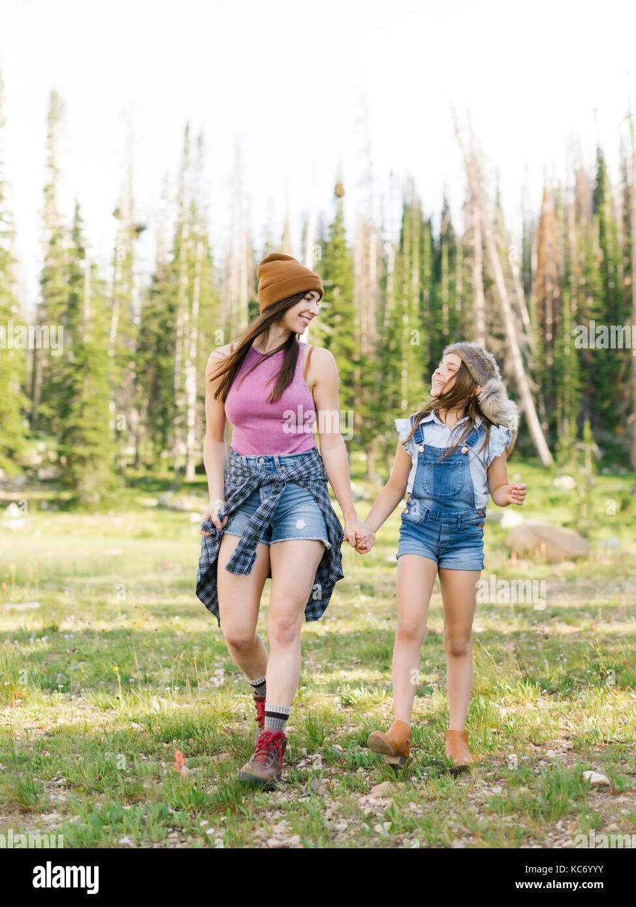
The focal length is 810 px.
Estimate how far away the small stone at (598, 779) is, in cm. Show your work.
Edge pixels: (582, 779), (610, 780)
Physical size ≈ 14.6 cm
Size in the image = √((610 − 582)² + (780 − 779)²) = 28 px
Depth = focal length × physical size / size in the image = 810 × 14.6 / 28 = 422.4 cm
